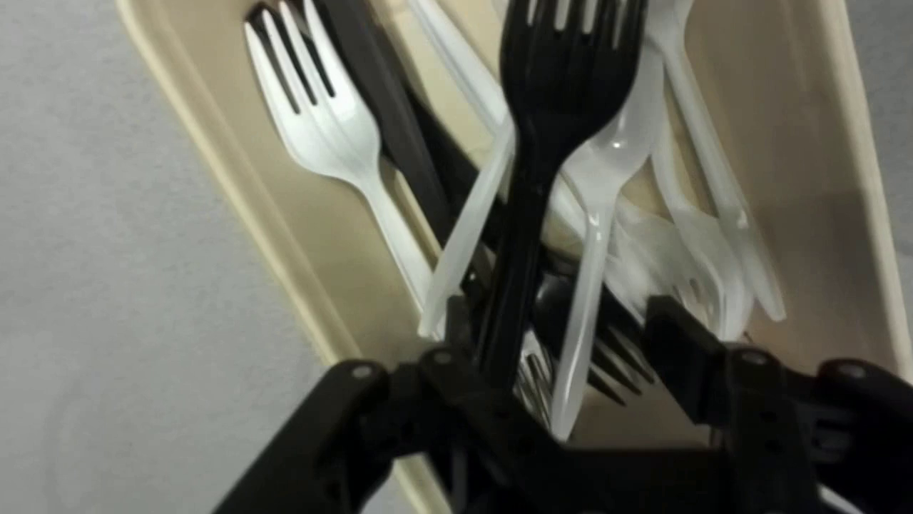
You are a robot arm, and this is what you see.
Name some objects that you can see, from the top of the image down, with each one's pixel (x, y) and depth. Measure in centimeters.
- beige plastic bin: [781, 83]; 13.2 cm
- black plastic fork: [562, 86]; 13.9 cm
- white plastic fork: [336, 135]; 16.2 cm
- white plastic fork: [667, 266]; 17.0 cm
- white plastic fork: [731, 300]; 16.8 cm

